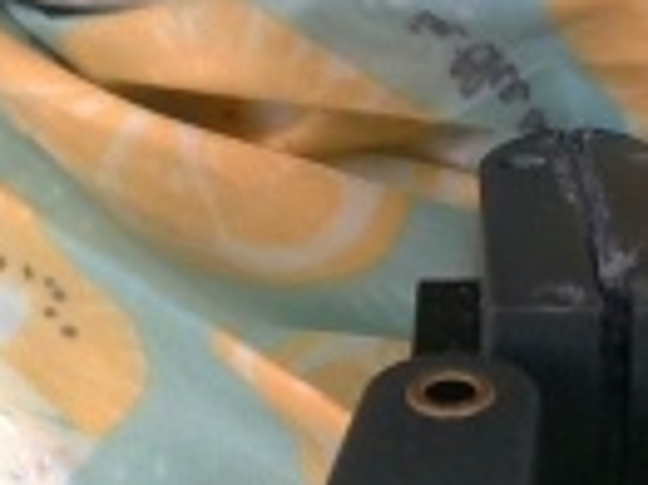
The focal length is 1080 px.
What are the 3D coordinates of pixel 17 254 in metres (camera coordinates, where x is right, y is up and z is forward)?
(-0.035, -0.001, 0.136)

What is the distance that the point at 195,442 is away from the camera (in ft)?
0.39

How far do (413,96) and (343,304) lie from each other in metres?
0.02

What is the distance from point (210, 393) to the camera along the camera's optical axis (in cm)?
12.6

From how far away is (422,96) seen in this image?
111mm

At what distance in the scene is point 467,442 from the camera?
2.65 inches

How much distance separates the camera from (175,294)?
12.9 centimetres

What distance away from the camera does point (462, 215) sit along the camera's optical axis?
0.10m

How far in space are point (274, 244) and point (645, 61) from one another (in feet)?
0.15

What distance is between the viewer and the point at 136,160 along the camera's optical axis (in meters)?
0.12

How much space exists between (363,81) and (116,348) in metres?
0.04

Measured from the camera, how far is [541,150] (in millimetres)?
97

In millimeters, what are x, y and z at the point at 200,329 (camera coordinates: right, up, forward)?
(-13, -10, 128)

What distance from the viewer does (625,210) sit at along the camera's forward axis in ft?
0.28

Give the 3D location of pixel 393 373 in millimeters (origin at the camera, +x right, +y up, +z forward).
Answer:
(5, -9, 75)

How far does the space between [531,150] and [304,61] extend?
0.03 m
